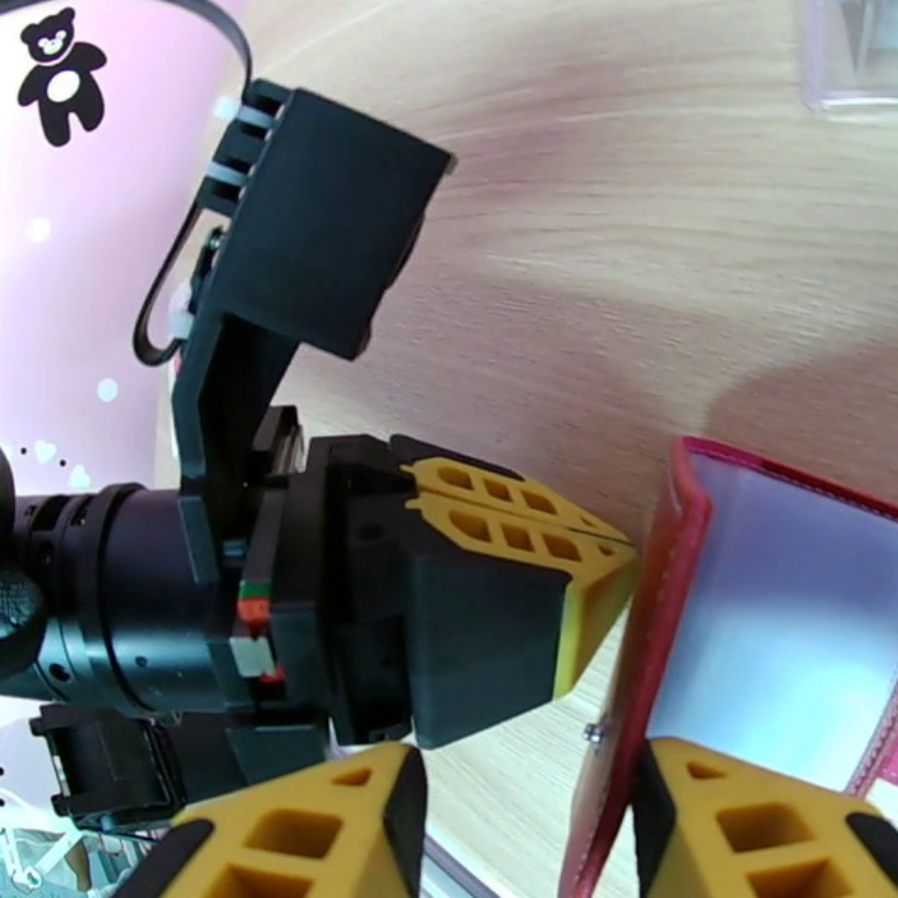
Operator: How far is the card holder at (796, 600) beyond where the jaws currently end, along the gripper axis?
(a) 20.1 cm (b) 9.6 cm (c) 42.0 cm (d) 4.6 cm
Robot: d
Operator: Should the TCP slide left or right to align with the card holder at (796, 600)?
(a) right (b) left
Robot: a
